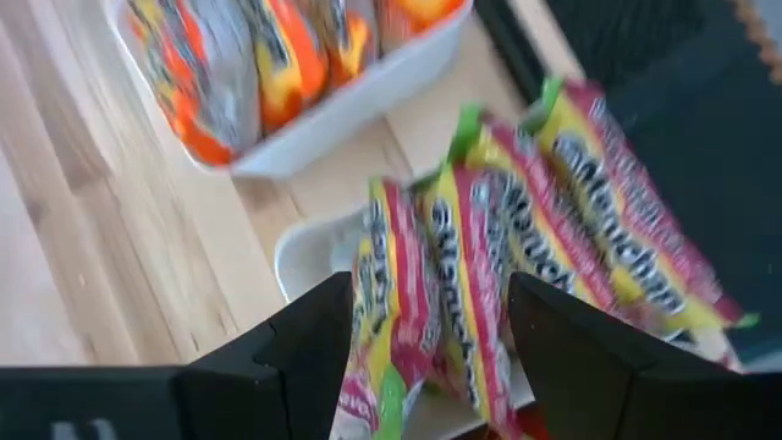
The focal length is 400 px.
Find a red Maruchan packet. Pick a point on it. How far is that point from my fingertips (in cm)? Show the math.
Where the fingertips would meet: pixel (433, 290), depth ≈ 10.9 cm
Red Maruchan packet: pixel (466, 232), depth ≈ 18.4 cm
Forward = object depth - fingertip depth = 18.4 - 10.9 = 7.5 cm
Right of the fingertips ≈ 2.2 cm
Down from the fingertips ≈ -1.4 cm
Straight-line distance = sqrt(forward^2 + right^2 + down^2) = sqrt(7.5^2 + 2.2^2 + (-1.4)^2) = 7.9 cm
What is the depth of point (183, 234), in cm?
31.5
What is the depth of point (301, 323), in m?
0.07
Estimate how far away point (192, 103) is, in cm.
18.9
